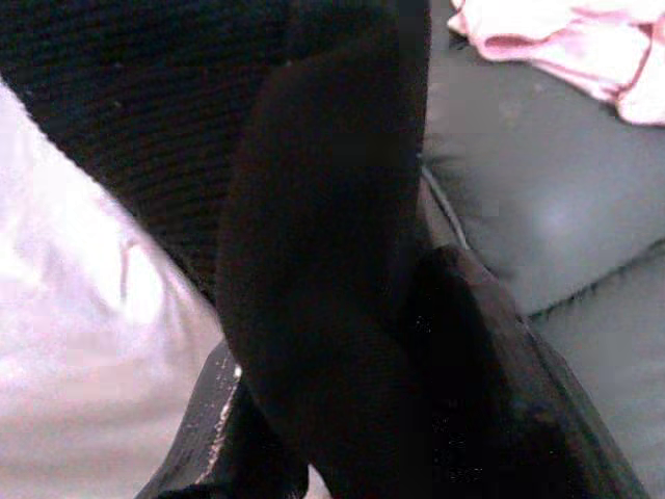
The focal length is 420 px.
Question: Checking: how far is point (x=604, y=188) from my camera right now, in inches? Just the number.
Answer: 13.2

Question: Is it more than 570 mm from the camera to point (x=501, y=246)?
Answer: No

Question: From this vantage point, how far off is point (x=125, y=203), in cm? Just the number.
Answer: 5.9

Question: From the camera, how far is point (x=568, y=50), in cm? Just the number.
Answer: 36.1

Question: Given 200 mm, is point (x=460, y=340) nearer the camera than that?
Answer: Yes

